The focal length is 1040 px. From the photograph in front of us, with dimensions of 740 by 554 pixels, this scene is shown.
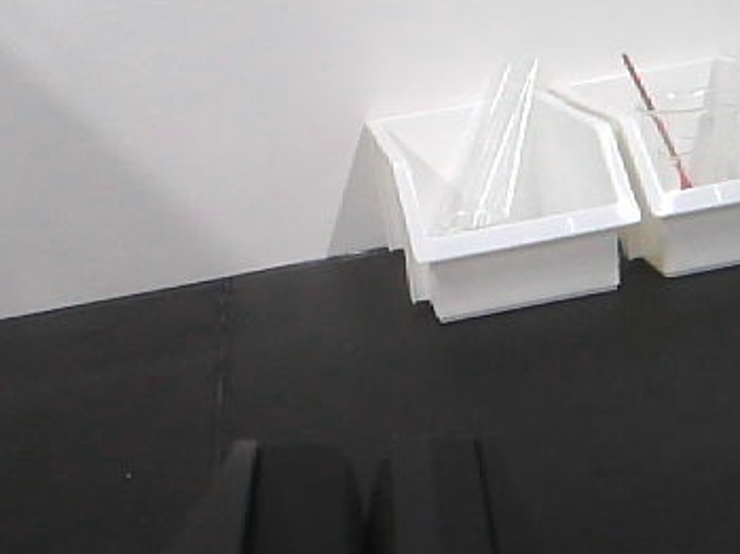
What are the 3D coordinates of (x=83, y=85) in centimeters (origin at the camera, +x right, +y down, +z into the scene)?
(-22.8, -15.2, 82.8)

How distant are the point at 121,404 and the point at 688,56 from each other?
54.8cm

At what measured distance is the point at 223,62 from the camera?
83.5 cm

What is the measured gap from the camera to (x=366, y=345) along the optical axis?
27.23 inches

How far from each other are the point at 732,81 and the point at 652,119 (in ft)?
0.23

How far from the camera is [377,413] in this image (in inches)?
23.52

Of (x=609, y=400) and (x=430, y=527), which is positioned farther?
(x=609, y=400)

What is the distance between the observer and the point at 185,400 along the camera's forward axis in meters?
0.66

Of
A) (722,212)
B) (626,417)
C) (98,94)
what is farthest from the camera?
(98,94)

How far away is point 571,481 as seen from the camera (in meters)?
0.50

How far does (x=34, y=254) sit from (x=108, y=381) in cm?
20.7

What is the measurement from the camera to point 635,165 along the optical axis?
0.70 meters

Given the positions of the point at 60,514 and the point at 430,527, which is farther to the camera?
the point at 60,514

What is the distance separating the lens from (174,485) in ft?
1.83

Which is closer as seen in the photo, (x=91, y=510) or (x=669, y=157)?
(x=91, y=510)

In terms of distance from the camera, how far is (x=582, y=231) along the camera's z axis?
26.47 inches

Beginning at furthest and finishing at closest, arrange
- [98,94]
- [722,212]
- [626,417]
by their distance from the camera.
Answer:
[98,94], [722,212], [626,417]

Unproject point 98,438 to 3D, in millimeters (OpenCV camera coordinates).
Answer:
(-162, 96, 627)

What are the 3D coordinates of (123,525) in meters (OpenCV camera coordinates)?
(-0.123, 0.124, 0.527)

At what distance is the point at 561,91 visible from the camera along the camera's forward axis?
85.3cm

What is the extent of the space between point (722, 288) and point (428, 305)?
19.6cm

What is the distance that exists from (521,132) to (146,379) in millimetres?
367

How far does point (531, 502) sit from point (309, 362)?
23.1 centimetres
